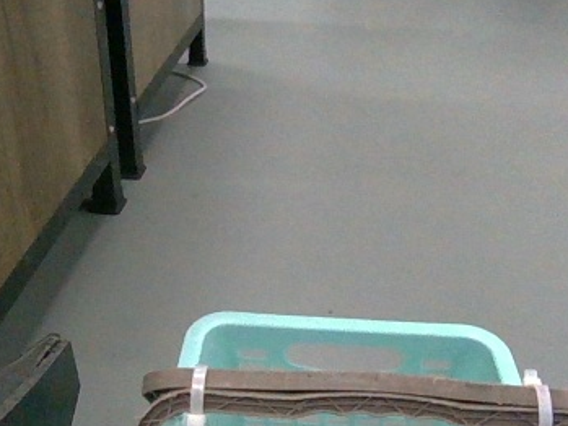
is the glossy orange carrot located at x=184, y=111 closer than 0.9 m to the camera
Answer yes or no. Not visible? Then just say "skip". skip
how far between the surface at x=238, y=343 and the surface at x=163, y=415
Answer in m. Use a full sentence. The surface at x=238, y=343 and the surface at x=163, y=415 sit about 0.247 m from each other.
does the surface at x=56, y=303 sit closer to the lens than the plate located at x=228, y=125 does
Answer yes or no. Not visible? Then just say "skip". skip
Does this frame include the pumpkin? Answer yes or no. No.
